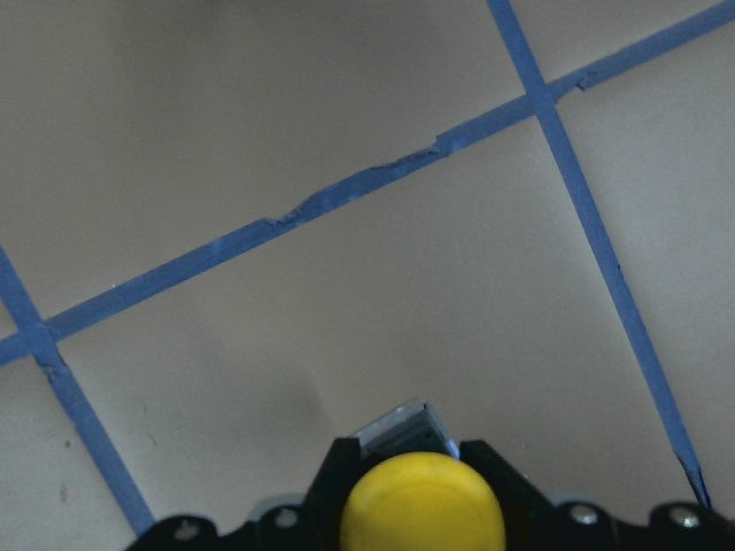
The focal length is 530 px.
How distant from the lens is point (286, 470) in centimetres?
23.3

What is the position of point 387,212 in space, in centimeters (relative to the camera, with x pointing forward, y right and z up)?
(23.1, 0.6, 2.6)

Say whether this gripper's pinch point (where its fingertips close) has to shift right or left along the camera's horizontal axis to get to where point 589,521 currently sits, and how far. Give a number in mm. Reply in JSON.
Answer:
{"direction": "right", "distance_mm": 34}

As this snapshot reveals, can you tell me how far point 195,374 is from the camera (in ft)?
0.737

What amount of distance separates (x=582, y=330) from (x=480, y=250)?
6.3cm

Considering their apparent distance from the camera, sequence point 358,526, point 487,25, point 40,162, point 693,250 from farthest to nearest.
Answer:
point 693,250 → point 487,25 → point 40,162 → point 358,526

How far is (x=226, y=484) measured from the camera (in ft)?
0.754

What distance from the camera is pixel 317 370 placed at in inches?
9.14

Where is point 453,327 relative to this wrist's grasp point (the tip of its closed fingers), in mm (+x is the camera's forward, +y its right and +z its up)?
(80, 25, 35)

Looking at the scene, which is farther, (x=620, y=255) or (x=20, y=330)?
(x=620, y=255)

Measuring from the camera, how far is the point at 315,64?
22.3 centimetres

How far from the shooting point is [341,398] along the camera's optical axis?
0.769 ft

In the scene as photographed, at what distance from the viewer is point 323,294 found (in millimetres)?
230

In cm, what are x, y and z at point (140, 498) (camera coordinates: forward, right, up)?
(22.5, -9.9, -9.7)

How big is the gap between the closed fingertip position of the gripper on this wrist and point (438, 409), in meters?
0.084

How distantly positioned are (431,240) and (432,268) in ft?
0.040

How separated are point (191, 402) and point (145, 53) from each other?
0.145 metres

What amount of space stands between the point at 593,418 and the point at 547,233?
91 mm

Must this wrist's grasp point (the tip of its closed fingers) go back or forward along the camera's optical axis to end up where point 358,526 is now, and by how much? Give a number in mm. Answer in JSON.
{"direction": "back", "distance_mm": 39}

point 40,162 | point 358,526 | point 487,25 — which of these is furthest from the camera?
point 487,25

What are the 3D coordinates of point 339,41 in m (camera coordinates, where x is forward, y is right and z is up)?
(0.223, -0.015, 0.097)

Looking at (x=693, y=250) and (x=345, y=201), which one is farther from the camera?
(x=693, y=250)

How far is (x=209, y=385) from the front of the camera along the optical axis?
0.226 metres

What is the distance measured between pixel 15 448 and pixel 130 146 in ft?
0.435

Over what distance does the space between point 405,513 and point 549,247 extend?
157mm

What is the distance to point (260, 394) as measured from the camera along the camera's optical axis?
0.752ft
